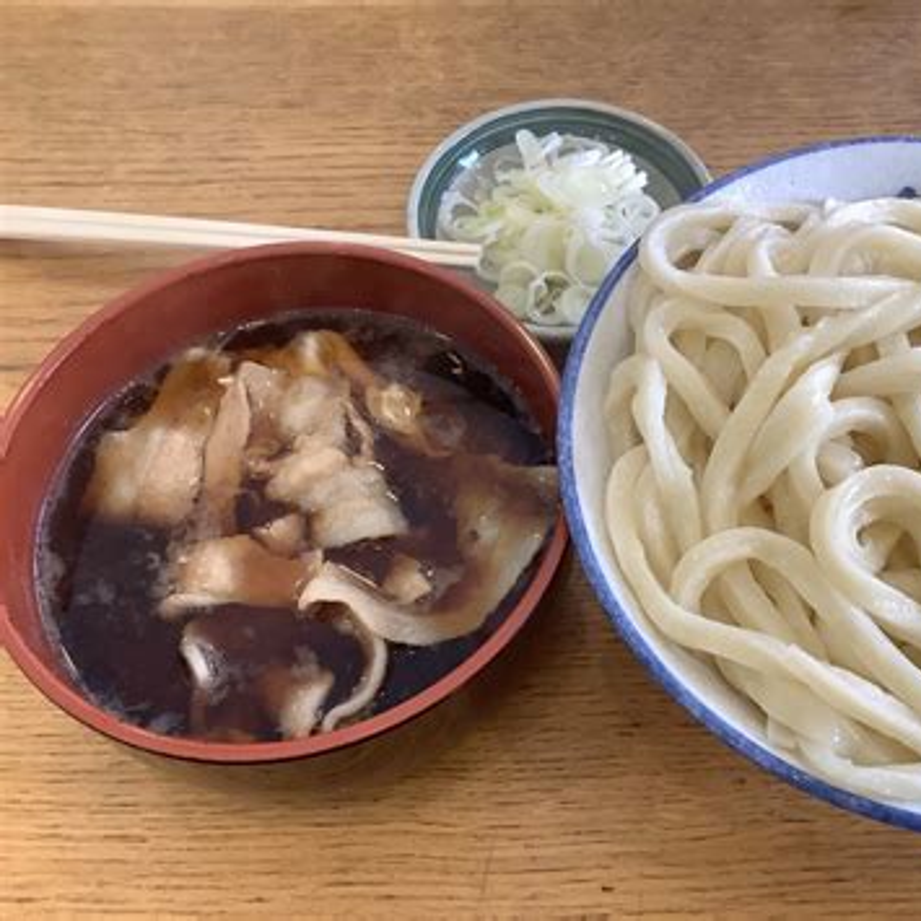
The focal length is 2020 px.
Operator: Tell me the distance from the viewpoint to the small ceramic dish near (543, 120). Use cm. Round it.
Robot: 64
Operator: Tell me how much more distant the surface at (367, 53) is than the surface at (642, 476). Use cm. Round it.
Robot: 16
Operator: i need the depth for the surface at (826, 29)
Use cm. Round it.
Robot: 68
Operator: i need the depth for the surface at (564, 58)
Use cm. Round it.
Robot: 67
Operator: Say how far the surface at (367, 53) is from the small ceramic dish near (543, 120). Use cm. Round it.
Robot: 7
